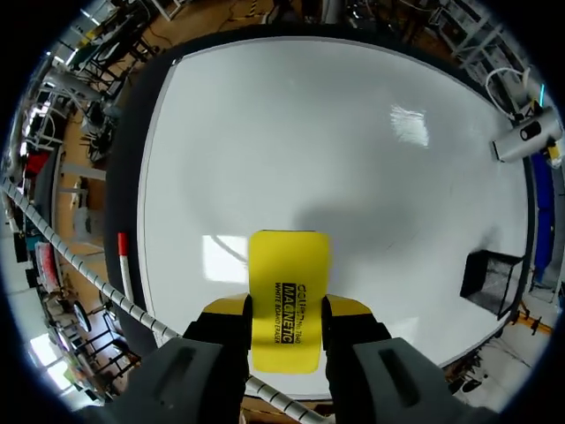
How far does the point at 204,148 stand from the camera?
20.0 cm

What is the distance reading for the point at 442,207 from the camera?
0.18m

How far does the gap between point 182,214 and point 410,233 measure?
277 mm

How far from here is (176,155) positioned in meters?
0.20

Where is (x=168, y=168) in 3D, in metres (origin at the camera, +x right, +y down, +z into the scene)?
(-0.157, -0.063, 0.203)

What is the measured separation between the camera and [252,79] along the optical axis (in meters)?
0.20

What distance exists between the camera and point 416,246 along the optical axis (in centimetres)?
18.6

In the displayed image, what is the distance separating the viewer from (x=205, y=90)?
7.94 inches

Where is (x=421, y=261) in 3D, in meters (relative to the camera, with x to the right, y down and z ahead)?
(0.169, 0.056, 0.185)

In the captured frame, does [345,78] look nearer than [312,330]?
No

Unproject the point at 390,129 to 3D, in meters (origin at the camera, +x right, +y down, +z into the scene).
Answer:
(0.129, -0.108, 0.188)

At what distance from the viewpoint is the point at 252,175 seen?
0.646ft

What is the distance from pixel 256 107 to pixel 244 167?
0.08 metres

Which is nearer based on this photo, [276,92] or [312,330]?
[312,330]

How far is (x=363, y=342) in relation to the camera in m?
0.06

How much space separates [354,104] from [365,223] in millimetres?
147

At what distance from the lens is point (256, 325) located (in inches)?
3.84

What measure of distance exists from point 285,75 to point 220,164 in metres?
0.15

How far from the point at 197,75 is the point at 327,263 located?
0.31 metres

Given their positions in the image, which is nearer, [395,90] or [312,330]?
[312,330]

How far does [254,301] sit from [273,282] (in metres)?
0.02
